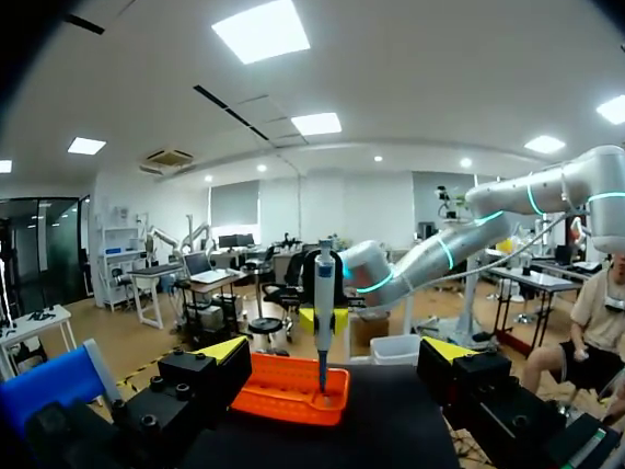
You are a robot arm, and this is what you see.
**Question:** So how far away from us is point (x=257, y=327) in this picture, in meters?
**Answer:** 1.860 m

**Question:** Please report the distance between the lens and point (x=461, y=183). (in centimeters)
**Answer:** 459.9 cm

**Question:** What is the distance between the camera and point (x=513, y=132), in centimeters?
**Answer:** 213.6 cm

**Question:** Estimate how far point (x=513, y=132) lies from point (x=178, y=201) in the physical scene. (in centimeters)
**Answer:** 692.5 cm

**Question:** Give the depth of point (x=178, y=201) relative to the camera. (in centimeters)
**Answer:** 516.7 cm

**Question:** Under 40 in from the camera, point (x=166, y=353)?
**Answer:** no

